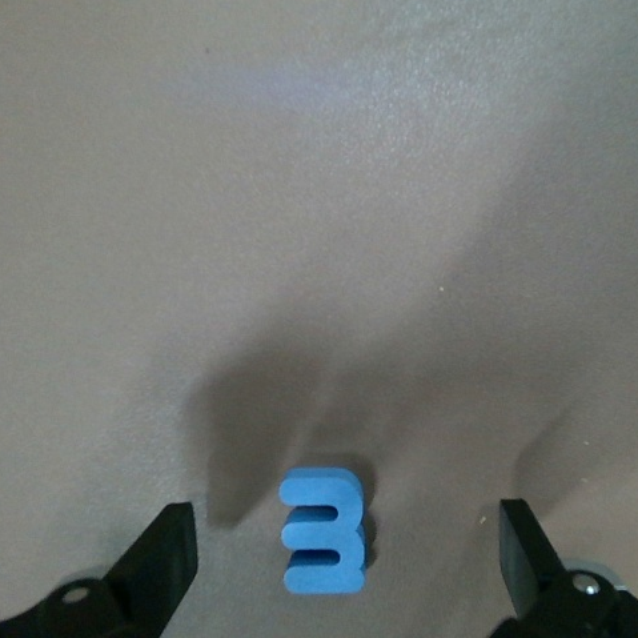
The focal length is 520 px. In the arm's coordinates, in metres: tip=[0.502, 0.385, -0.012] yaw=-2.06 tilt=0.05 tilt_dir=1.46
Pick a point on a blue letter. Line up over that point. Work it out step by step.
Blue letter: at (324, 528)
Going straight down, the gripper lands at: (348, 508)
Error right in the image: about -0.006 m
Error up in the image: about 0.001 m
Image right, in the arm's axes = (cos(yaw), sin(yaw)) = (cos(-2.06), sin(-2.06)) = (-0.470, -0.883)
Image up, in the arm's axes = (-sin(yaw), cos(yaw)) = (0.883, -0.470)
Move = error right * image right + error up * image up = -0.006 * (-0.470, -0.883) + 0.001 * (0.883, -0.470) = (0.004, 0.005) m
Target = tip + move = (0.502, 0.385) + (0.004, 0.005) = (0.506, 0.390) m
Length of the move = sqrt(0.004^2 + 0.005^2) = 0.006 m
Lined up already (within 0.02 m)? 0.006 < 0.02, so yes
